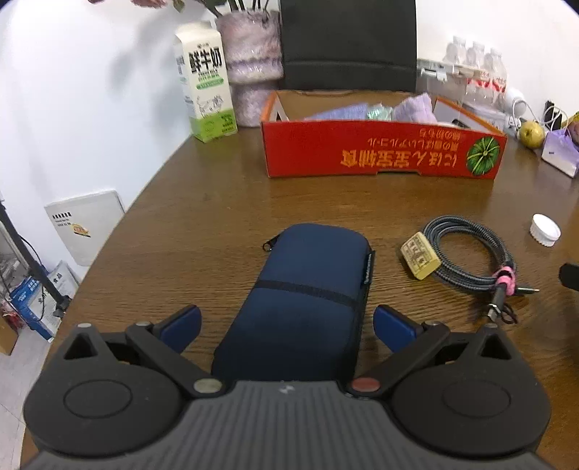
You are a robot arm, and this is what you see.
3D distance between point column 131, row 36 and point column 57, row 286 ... 1086 millimetres
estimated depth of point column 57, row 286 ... 894 millimetres
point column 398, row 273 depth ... 194 millimetres
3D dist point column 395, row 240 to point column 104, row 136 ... 789 millimetres
